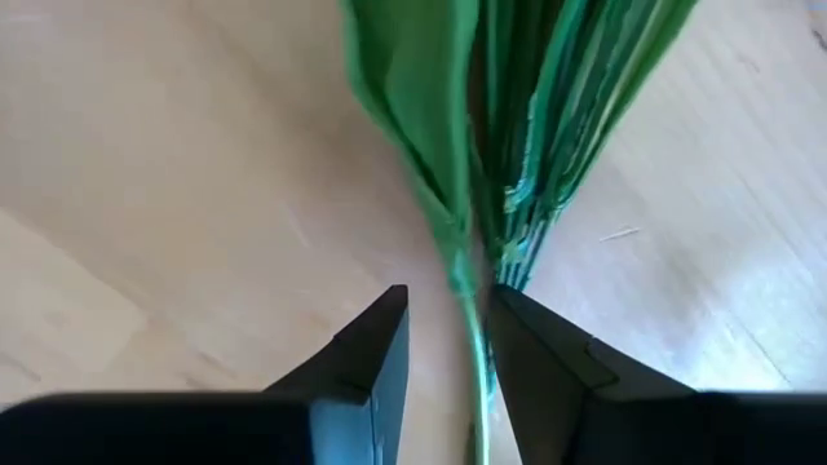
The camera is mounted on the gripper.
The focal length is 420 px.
From what the wrist cam shows, up or down to be dead-on the green leaves seen at (543, 89)?
Up.
Figure out whether the green leaves seen at (543, 89) lies left or right of the hand.
Right.
